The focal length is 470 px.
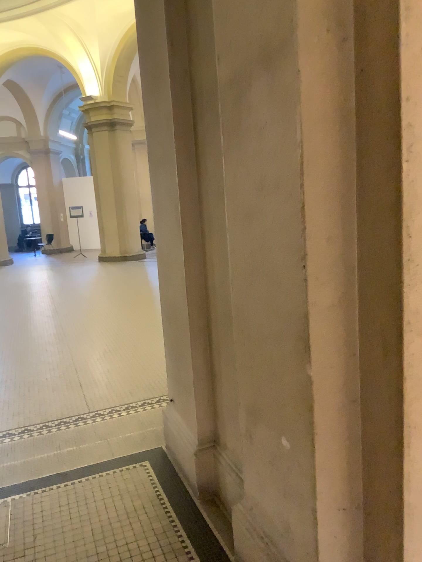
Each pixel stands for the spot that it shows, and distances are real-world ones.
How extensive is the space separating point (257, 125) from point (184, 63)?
3.17 ft

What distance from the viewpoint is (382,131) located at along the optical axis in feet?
3.94

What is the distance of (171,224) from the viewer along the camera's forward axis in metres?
2.46

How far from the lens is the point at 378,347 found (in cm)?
130

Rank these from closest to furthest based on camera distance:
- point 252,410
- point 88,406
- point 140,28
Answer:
1. point 252,410
2. point 140,28
3. point 88,406

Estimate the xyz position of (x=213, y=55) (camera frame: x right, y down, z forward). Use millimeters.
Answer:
(12, -839, 1782)

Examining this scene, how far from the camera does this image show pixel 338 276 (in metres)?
1.36

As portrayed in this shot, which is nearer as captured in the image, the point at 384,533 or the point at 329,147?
the point at 329,147

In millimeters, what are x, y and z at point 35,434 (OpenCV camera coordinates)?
(-1194, 1092, 3191)

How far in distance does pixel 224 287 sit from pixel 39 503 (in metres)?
1.54

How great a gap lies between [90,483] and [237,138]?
2.06m

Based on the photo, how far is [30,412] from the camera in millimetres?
3594

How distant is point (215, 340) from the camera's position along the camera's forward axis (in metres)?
2.30

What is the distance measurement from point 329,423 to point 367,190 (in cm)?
69

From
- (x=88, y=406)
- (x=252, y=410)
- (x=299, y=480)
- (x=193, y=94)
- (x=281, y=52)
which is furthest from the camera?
(x=88, y=406)

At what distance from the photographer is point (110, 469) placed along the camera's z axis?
8.93 ft

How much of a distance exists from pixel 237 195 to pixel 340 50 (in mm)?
572

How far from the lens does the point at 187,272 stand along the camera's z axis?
91.5 inches

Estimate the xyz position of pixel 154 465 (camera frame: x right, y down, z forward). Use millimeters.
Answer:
(-329, 1117, 2736)

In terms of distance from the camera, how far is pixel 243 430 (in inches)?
74.2

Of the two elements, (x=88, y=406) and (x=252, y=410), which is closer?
(x=252, y=410)

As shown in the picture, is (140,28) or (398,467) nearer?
(398,467)

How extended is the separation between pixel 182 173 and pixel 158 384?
7.54 feet
